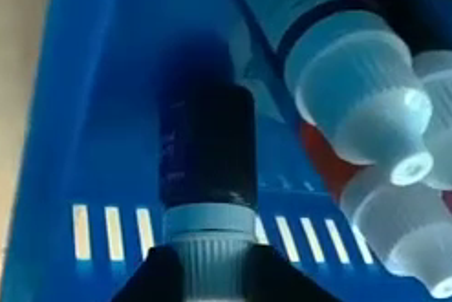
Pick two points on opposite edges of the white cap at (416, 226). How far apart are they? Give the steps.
Actual size ≈ 1.4 cm
Edges: (377, 256), (444, 205)
Size in pixels = sqrt((444 - 377)^2 + (256 - 205)^2) = 84 px
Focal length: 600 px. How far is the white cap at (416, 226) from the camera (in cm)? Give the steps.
Depth = focal length * actual size / size in pixels = 600 * 1.4 / 84 = 10.0 cm
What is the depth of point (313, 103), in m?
0.08
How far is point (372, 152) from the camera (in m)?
0.08
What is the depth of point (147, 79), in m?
0.12
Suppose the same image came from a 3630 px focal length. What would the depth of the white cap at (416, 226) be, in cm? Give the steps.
Depth = focal length * actual size / size in pixels = 3630 * 1.4 / 84 = 60.5 cm
